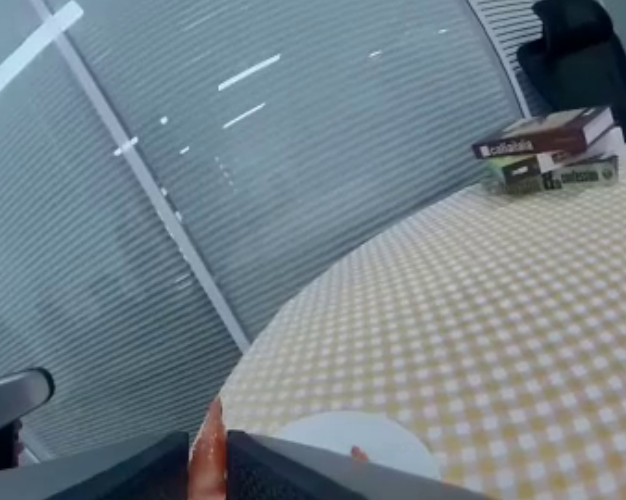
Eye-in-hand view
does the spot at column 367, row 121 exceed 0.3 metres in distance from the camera Yes.
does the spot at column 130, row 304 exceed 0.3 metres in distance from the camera Yes.
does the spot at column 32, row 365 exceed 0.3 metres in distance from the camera Yes.
